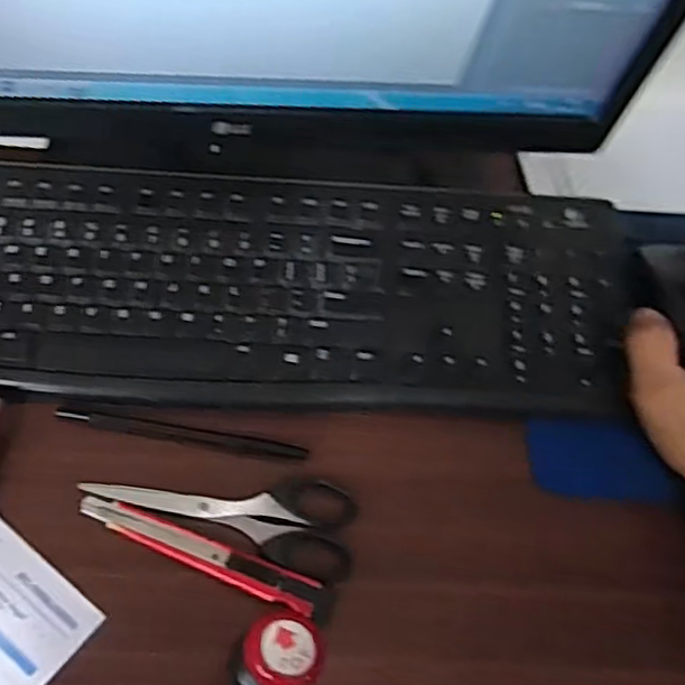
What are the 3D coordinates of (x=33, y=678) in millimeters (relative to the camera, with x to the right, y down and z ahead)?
(-157, 172, 345)

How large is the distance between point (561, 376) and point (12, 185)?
0.35 m

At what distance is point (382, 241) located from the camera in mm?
495

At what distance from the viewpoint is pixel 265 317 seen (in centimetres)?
45.7

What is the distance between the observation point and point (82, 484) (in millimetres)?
397

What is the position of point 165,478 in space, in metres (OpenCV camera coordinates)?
(-0.101, 0.077, 0.410)

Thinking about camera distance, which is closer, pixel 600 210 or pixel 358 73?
pixel 358 73

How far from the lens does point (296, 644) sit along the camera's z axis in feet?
1.04

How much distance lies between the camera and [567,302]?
1.665 feet

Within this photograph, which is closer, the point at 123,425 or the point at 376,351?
the point at 123,425

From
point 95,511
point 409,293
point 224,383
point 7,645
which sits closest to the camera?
point 7,645

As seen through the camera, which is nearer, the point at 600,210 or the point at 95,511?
the point at 95,511

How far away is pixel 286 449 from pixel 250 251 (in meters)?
0.12

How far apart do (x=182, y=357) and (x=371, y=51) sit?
19.3 centimetres

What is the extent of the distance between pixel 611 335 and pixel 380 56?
8.36 inches

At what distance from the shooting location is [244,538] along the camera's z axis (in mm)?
405

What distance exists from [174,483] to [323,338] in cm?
12.5

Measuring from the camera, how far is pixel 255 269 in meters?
0.47

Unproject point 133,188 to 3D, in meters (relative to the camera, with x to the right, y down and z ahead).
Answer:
(-0.134, -0.096, 0.472)

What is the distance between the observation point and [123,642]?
367 mm

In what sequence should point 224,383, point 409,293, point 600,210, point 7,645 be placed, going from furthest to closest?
point 600,210 → point 409,293 → point 224,383 → point 7,645

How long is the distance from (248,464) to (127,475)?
0.07 m

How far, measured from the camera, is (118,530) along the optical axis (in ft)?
1.28
